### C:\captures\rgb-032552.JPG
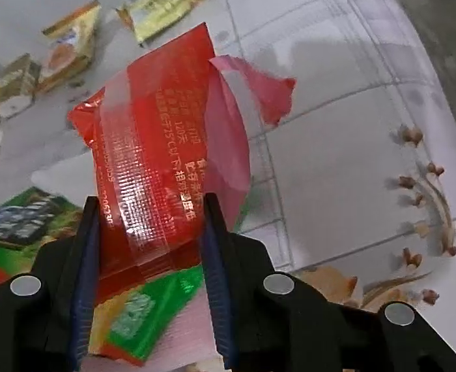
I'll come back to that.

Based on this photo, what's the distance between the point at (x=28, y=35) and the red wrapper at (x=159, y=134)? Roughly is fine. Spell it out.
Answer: One thousand two hundred thirty millimetres
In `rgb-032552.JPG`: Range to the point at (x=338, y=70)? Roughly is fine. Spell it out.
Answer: Two hundred sixty-one millimetres
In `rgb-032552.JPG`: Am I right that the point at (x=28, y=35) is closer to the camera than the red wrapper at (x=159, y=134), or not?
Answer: Nope
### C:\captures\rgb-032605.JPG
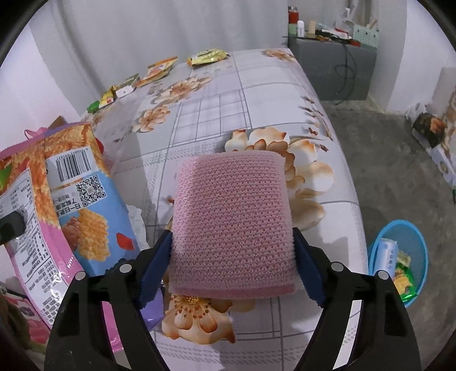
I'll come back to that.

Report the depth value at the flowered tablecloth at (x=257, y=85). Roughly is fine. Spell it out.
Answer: Two hundred twenty-nine millimetres
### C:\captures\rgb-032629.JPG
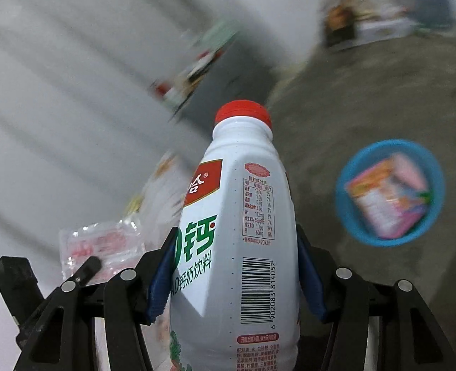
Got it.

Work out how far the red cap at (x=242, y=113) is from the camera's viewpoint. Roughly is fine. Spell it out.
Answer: One hundred thirty-four millimetres
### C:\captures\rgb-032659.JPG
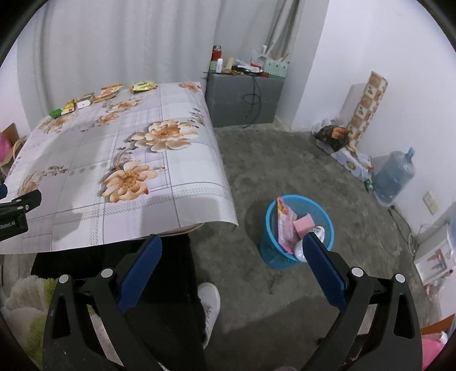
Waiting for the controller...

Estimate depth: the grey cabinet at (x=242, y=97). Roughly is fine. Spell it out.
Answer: One thousand one hundred eighteen millimetres
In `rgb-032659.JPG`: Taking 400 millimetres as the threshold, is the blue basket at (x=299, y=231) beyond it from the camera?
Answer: Yep
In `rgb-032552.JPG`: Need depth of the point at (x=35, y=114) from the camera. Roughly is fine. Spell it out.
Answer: Four hundred twenty-three millimetres
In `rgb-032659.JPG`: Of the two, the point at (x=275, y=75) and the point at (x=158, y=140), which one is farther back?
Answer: The point at (x=275, y=75)
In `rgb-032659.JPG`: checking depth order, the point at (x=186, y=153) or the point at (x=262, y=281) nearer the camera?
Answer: The point at (x=186, y=153)
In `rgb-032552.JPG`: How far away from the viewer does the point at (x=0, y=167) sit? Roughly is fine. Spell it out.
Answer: Four hundred eleven millimetres
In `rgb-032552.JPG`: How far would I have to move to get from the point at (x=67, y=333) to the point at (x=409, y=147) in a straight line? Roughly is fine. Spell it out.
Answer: Two hundred twenty-two millimetres
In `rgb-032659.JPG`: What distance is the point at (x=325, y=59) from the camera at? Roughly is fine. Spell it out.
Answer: Nine hundred sixteen millimetres
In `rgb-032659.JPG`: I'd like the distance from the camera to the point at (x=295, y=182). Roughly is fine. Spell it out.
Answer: Nine hundred seventy-four millimetres
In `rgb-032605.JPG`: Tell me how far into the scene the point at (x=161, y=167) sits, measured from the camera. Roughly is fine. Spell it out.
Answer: One hundred eighty-two millimetres
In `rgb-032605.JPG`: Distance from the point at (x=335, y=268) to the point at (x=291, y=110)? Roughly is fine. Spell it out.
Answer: One hundred seventy-nine millimetres
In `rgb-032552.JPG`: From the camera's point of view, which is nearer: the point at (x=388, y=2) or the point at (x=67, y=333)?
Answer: The point at (x=67, y=333)
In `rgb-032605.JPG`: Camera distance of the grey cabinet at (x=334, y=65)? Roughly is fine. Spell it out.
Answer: Six hundred seventy millimetres
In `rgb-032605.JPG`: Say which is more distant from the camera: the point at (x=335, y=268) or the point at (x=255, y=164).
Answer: The point at (x=255, y=164)
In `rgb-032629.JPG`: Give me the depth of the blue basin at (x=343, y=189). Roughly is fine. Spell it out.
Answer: Four hundred ninety millimetres
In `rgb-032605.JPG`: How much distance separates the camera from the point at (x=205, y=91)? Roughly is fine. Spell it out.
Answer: Two hundred fifty-one millimetres
